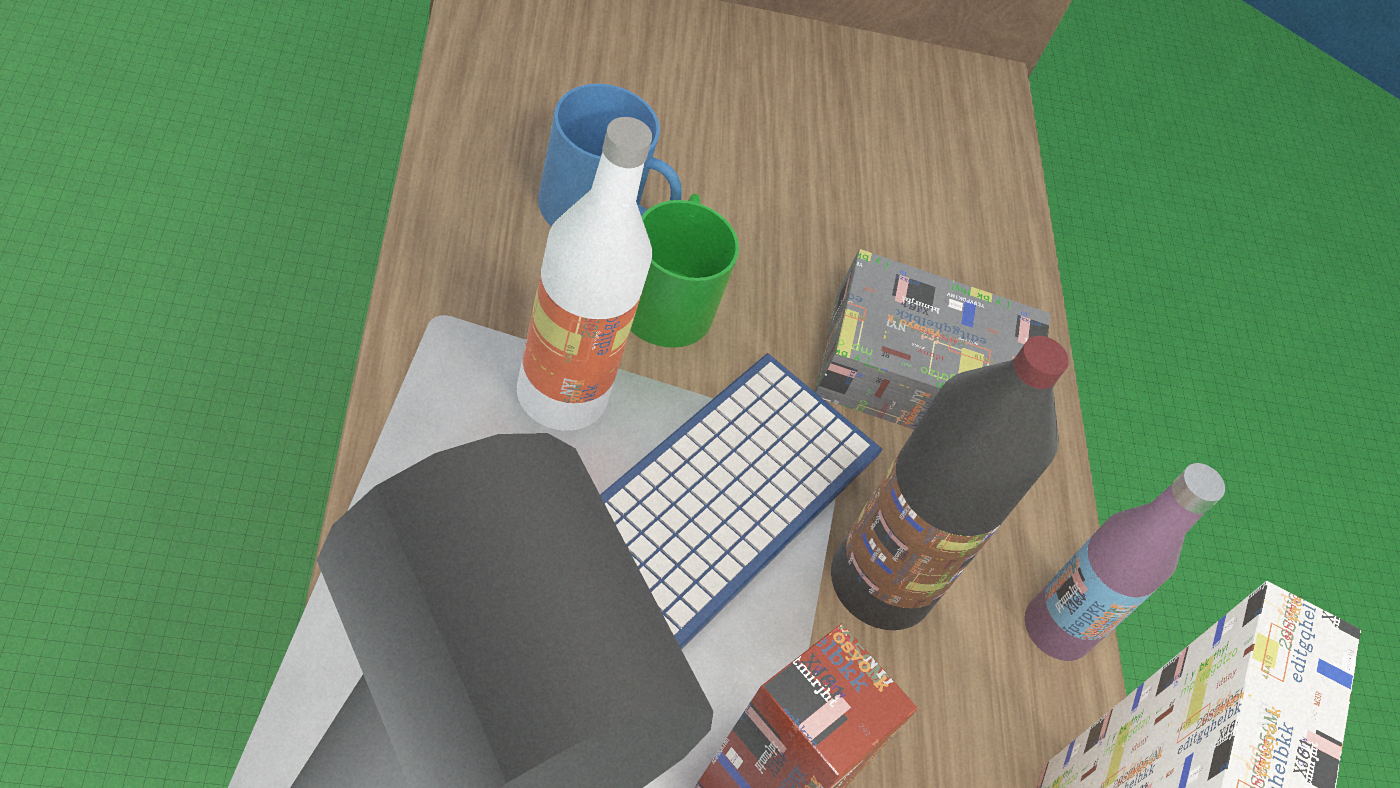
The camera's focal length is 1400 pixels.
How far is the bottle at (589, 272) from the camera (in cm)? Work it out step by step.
Actual size ≈ 7.2 cm
Edges: (543, 262), (643, 284)
Size in pixels = √((643 − 543)² + (284 − 262)²) = 102 px
Depth = focal length × actual size / size in pixels = 1400 × 7.2 / 102 = 98.8 cm
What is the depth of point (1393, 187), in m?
2.657
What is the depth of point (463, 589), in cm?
47.3
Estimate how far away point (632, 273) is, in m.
0.988
